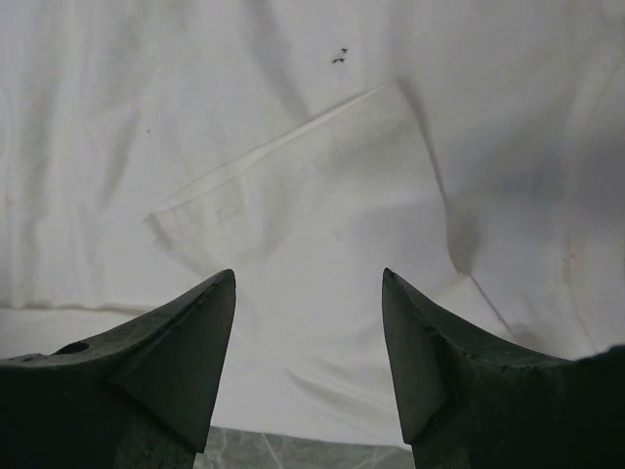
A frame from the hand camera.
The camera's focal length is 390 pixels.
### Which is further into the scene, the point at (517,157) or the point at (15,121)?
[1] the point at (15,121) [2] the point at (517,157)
[1] the point at (15,121)

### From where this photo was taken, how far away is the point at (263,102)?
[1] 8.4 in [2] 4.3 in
[1] 8.4 in

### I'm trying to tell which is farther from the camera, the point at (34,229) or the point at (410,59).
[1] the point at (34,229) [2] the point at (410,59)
[1] the point at (34,229)

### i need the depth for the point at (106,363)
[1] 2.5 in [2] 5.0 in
[1] 2.5 in

